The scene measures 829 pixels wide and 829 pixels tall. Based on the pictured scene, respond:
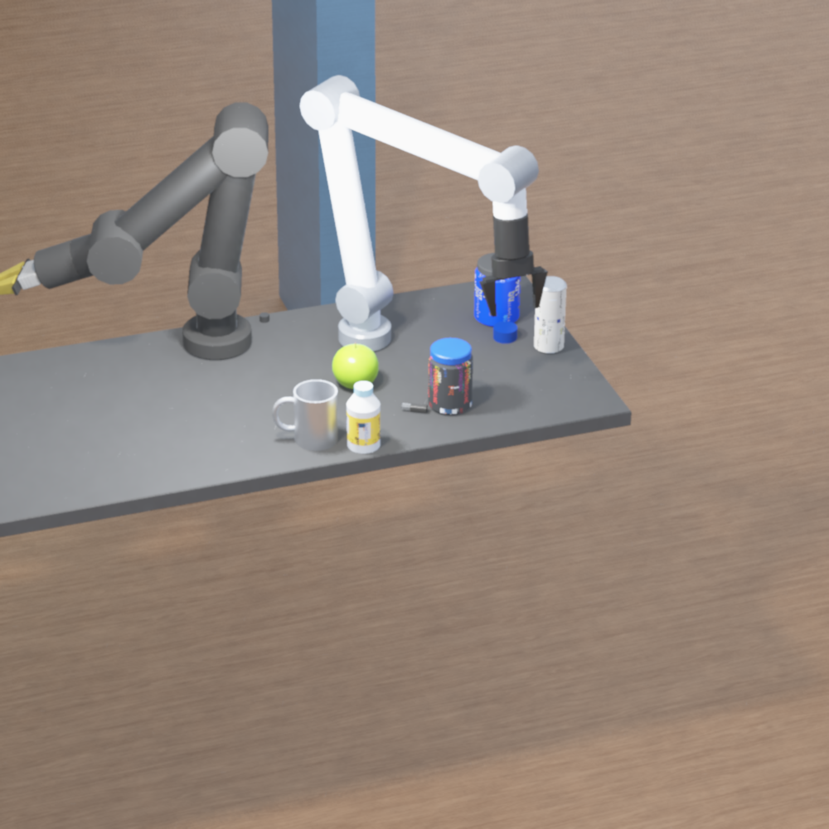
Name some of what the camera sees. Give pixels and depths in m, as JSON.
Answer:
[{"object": "plug", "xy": [414, 407], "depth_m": 4.206}, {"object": "cylinder", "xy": [505, 332], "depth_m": 4.403}]

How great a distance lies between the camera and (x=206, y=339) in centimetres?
435.0

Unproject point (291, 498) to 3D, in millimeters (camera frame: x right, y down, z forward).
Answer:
(-276, 189, 5489)

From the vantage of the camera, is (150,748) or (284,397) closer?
(284,397)

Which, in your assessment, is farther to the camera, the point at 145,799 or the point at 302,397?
the point at 145,799

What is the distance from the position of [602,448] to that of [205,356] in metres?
1.558

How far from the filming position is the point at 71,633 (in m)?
5.060

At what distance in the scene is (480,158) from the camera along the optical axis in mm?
4085

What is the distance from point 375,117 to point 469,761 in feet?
4.319

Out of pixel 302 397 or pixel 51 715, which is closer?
pixel 302 397

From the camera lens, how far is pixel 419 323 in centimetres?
447.3

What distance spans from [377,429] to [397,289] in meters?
2.241

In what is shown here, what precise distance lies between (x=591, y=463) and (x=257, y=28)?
266.0 cm

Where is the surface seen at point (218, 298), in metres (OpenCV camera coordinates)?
(-0.344, -0.203, 4.300)

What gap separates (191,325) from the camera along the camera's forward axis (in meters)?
4.392

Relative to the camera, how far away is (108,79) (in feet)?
24.285

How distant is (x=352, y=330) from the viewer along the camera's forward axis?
4381 millimetres

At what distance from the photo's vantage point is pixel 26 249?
6.476m
